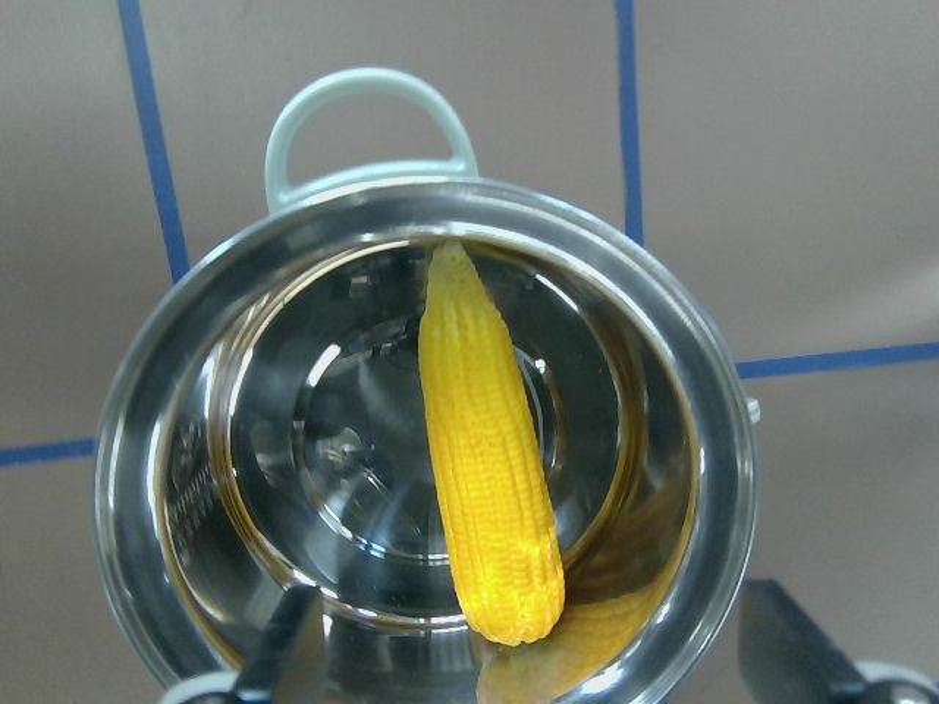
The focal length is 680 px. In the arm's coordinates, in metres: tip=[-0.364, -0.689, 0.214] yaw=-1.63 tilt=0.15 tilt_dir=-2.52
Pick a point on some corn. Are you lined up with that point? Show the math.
Corn: pixel (501, 534)
Spot straight below the gripper: (477, 434)
Gap right in the image ≈ 0.009 m
Gap up in the image ≈ -0.042 m
Image right, in the arm's axes = (cos(yaw), sin(yaw)) = (cos(-1.63), sin(-1.63)) = (-0.059, -0.998)
Image up, in the arm's axes = (-sin(yaw), cos(yaw)) = (0.998, -0.059)
Move = gap right × image right + gap up × image up = 0.009 × (-0.059, -0.998) + (-0.042) × (0.998, -0.059) = (-0.042, -0.007) m
Goal = tip + move = (-0.364, -0.689) + (-0.042, -0.007) = (-0.406, -0.696) m
Length of the move = √((-0.042)² + (-0.007)²) = 0.043 m
Lined up (within 0.02 m)? 0.043 ≥ 0.02, so no
